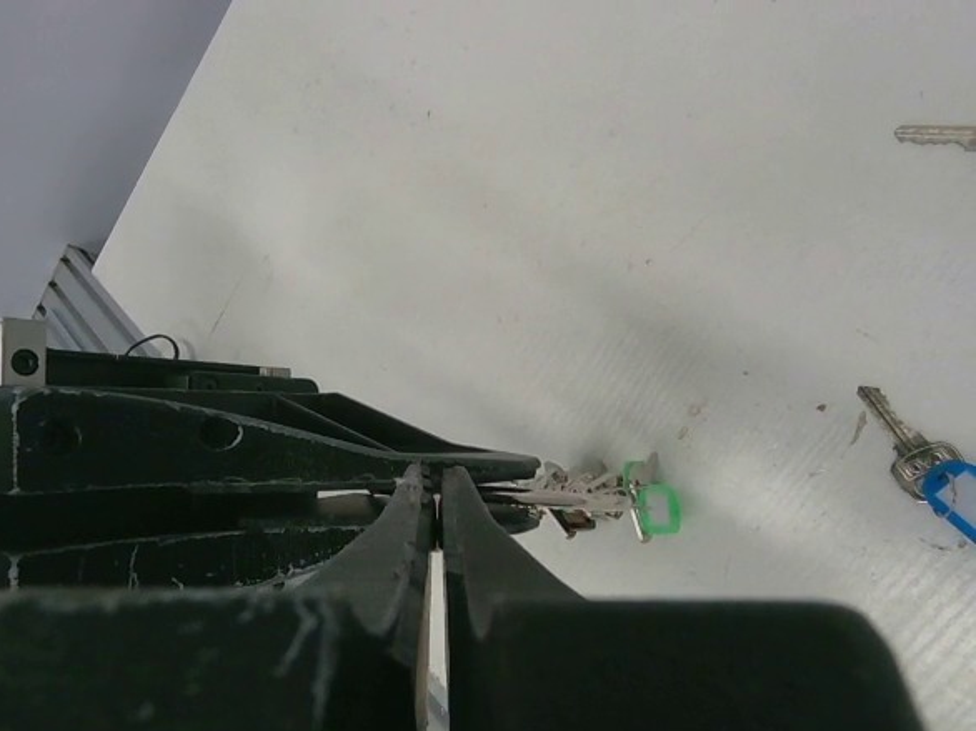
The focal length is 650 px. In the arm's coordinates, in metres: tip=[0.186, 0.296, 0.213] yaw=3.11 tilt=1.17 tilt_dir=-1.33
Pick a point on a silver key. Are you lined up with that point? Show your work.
Silver key: at (918, 457)
Spot straight below the gripper: (656, 513)
Gap right in the image: about 0.106 m
Gap up in the image: about 0.020 m
Image right, in the arm's axes = (cos(yaw), sin(yaw)) = (cos(3.11), sin(3.11)) = (-1.000, 0.032)
Image up, in the arm's axes = (-sin(yaw), cos(yaw)) = (-0.032, -1.000)
Move = gap right * image right + gap up * image up = 0.106 * (-1.000, 0.032) + 0.020 * (-0.032, -1.000) = (-0.107, -0.017) m
Target = tip + move = (0.186, 0.296) + (-0.107, -0.017) = (0.079, 0.279) m
Distance to move = sqrt((-0.107)^2 + (-0.017)^2) = 0.108 m
Lined up (within 0.02 m)? 0.108 >= 0.02, so no
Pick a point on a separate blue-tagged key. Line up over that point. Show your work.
Separate blue-tagged key: at (948, 487)
Spot straight below the gripper: (656, 513)
Gap right in the image: about 0.115 m
Gap up in the image: about 0.008 m
Image right, in the arm's axes = (cos(yaw), sin(yaw)) = (cos(3.11), sin(3.11)) = (-1.000, 0.032)
Image up, in the arm's axes = (-sin(yaw), cos(yaw)) = (-0.032, -1.000)
Move = gap right * image right + gap up * image up = 0.115 * (-1.000, 0.032) + 0.008 * (-0.032, -1.000) = (-0.115, -0.004) m
Target = tip + move = (0.186, 0.296) + (-0.115, -0.004) = (0.071, 0.292) m
Distance to move = sqrt((-0.115)^2 + (-0.004)^2) = 0.115 m
Already lined up (within 0.02 m)? 0.115 >= 0.02, so no
